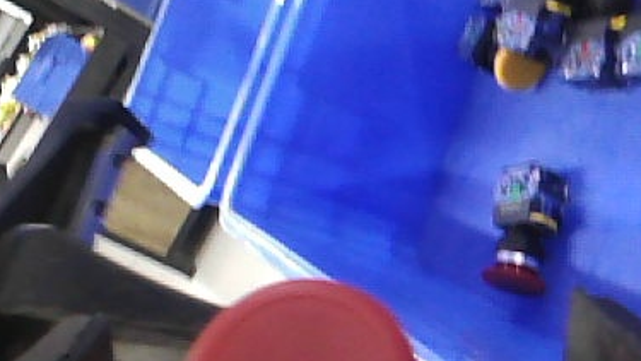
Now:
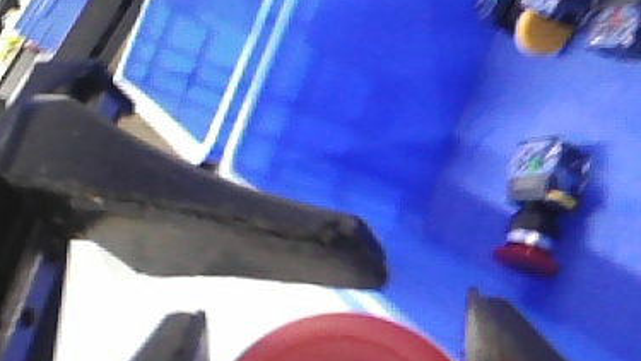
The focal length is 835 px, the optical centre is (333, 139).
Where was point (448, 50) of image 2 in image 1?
[433, 90]
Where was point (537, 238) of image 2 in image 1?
[524, 259]
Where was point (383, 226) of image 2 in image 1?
[381, 257]
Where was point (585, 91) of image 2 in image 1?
[561, 121]
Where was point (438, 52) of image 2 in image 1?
[424, 92]
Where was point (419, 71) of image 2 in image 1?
[407, 111]
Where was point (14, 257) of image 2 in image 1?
moved
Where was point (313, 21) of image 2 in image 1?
[305, 68]
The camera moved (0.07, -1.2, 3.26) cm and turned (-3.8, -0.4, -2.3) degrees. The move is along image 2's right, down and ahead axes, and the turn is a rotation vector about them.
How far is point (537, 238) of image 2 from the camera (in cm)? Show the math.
Match in image 1: (524, 259)
Lens distortion: small
Without the rotation = (524, 259) rotated by (3.8, 0.4, 2.3) degrees = (525, 211)
Parallax in y = 211 - 238 = -27 px
Pixels from centre = 211 - 139 = 72 px
Depth = (focal length × move down - pixels from centre × move ahead) / parallax = (835 × (-1.2) - 72 × 3.26) / (-27) = (-1002 - 234.72) / (-27) = -1236.72 / (-27) = 45.8 cm
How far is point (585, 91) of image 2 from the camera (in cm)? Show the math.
Match in image 1: (561, 121)
Lens distortion: small
Without the rotation = (561, 121) rotated by (3.8, 0.4, 2.3) degrees = (570, 75)
Parallax in y = 75 - 91 = -16 px
Pixels from centre = 75 - 139 = -64 px
Depth = (focal length × move down - pixels from centre × move ahead) / parallax = (835 × (-1.2) - (-64) × 3.26) / (-16) = (-1002 - (-208.64)) / (-16) = -793.36 / (-16) = 49.6 cm
